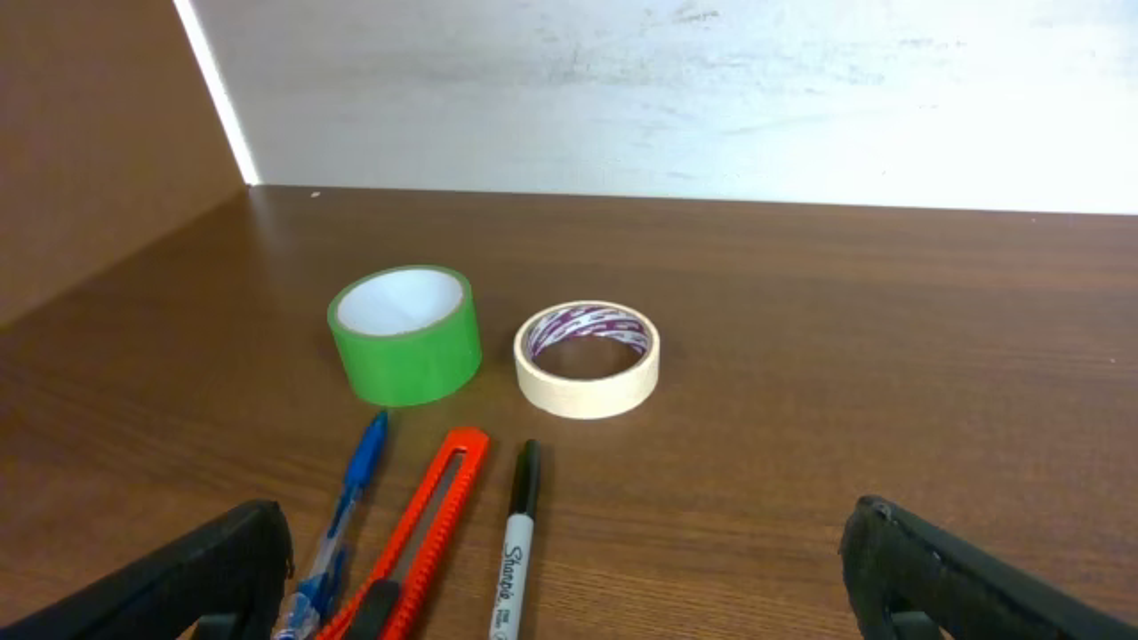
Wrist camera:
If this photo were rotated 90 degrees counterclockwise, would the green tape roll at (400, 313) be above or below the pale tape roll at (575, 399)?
below
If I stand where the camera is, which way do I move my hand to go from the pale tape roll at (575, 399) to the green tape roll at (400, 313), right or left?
left
